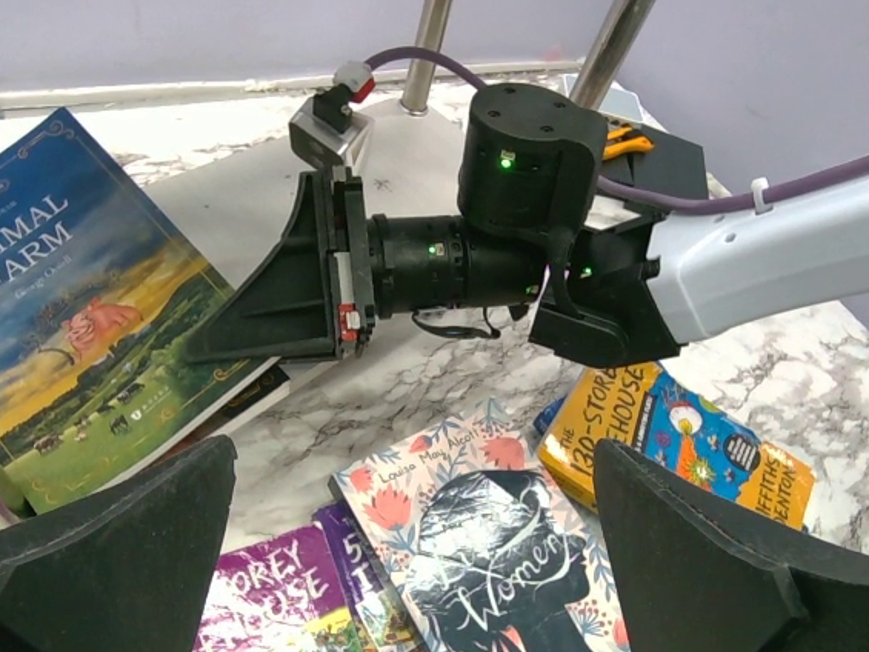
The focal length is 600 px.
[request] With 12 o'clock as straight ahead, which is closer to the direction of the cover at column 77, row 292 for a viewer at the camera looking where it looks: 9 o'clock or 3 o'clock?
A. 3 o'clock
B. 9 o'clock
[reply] B
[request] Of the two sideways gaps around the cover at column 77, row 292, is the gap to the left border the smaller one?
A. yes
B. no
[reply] A
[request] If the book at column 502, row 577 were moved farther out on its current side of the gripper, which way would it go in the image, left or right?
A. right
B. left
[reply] A
